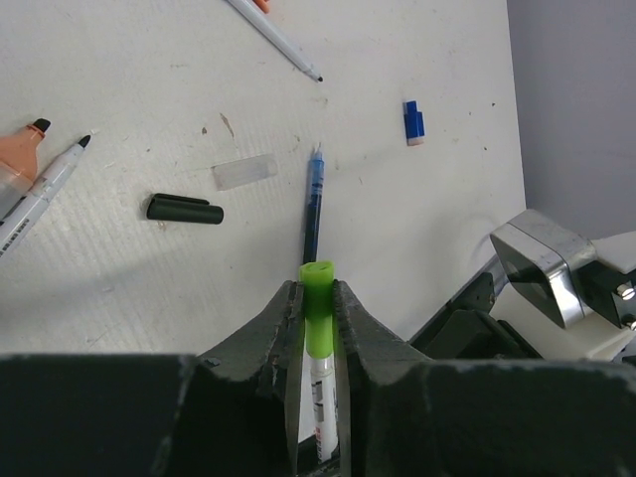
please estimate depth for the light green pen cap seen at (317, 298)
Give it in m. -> 0.139 m.
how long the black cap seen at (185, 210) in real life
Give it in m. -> 0.041 m.
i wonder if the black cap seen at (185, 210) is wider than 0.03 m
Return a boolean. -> False
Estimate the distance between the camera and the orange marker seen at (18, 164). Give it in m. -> 0.155 m.
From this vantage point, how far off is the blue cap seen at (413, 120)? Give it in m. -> 0.359 m.
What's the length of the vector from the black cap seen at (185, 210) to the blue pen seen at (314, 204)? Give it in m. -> 0.099 m.
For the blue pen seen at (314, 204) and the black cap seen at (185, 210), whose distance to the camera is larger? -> The blue pen.
